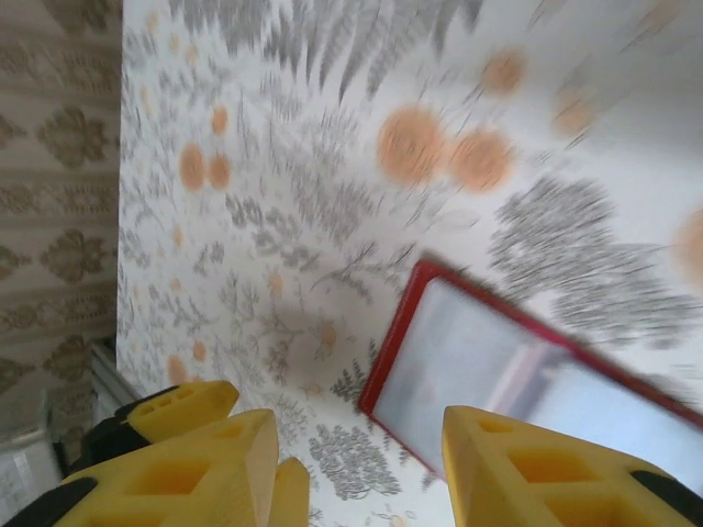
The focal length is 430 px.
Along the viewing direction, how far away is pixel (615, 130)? 16.7 centimetres
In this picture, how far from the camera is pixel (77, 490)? 6.1 centimetres
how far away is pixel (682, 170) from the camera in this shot 15.5 centimetres
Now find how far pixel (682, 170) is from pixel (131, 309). 49.7 centimetres
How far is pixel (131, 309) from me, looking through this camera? 47.6 centimetres
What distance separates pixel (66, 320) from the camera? 53.3 centimetres
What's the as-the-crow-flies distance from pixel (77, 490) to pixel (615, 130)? 19.7 centimetres
